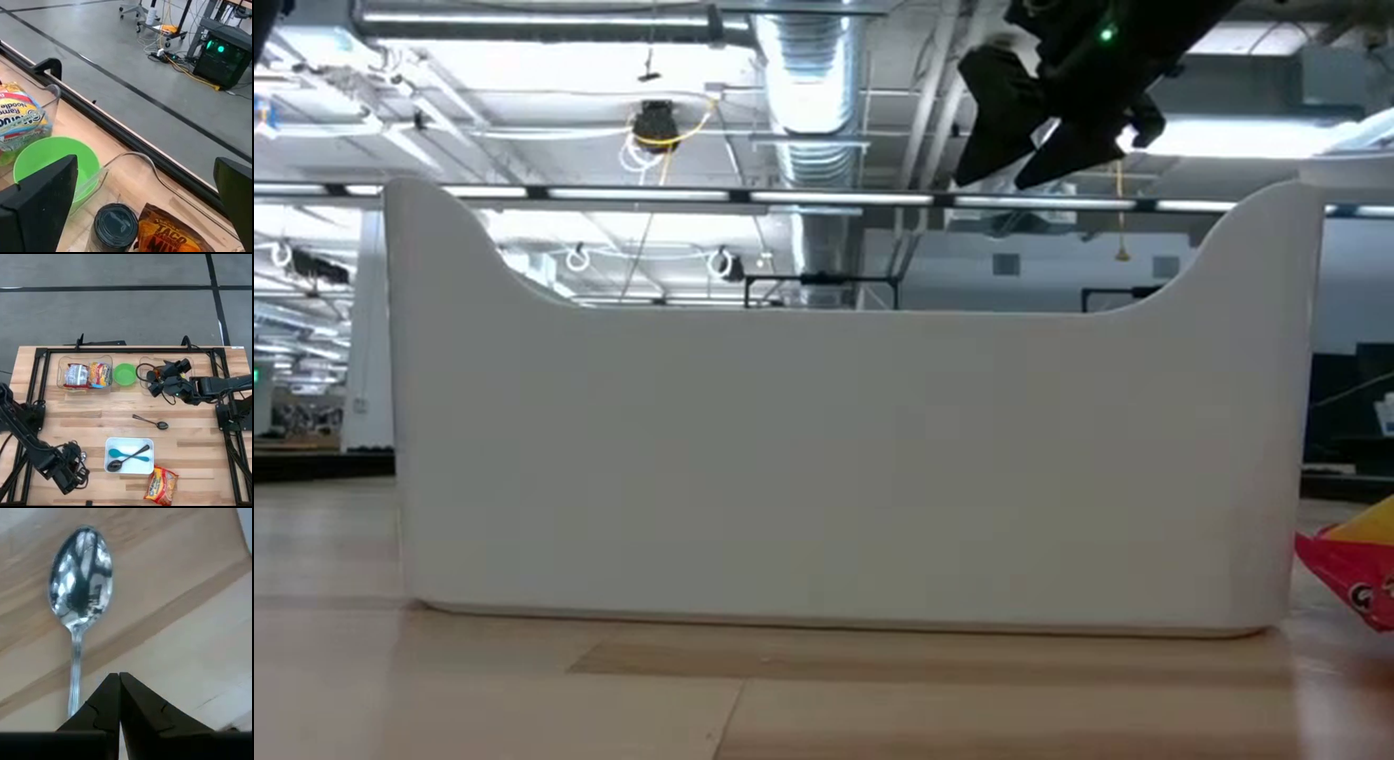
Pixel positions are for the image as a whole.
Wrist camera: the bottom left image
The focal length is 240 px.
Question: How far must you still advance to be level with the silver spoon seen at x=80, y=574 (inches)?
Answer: 1.7in

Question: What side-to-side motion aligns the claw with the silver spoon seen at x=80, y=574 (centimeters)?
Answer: left by 2.1cm

